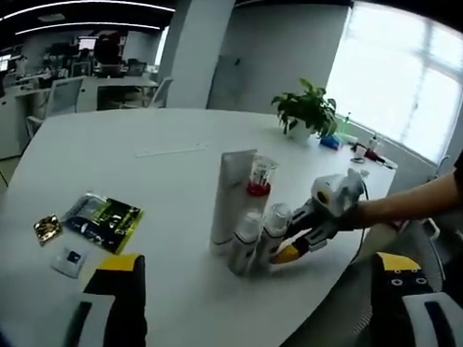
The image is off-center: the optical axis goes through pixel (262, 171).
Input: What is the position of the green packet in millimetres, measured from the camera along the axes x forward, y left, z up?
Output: [274, 279, -98]
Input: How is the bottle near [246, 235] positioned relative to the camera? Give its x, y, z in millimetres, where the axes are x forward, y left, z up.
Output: [247, 17, -88]
